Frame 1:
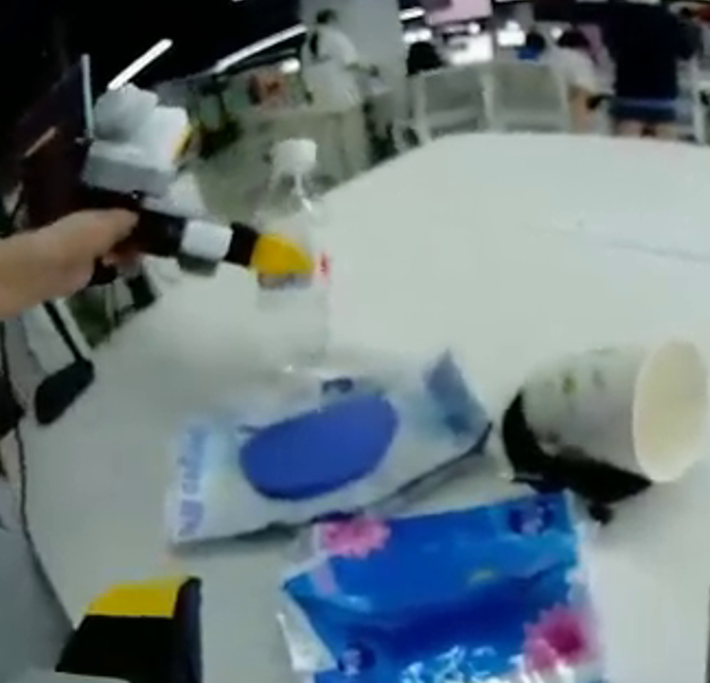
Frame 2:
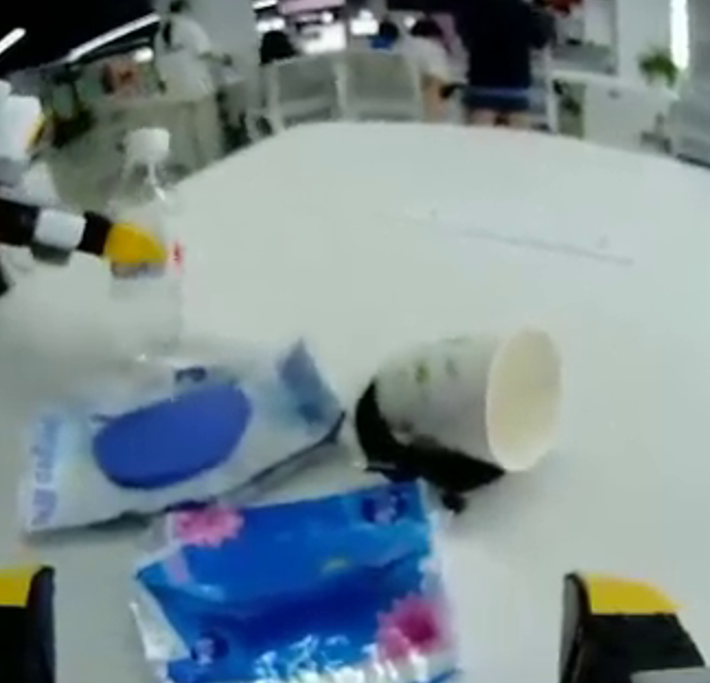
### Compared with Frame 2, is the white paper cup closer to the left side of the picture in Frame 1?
no

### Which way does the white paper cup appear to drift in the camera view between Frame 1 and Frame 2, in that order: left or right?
left

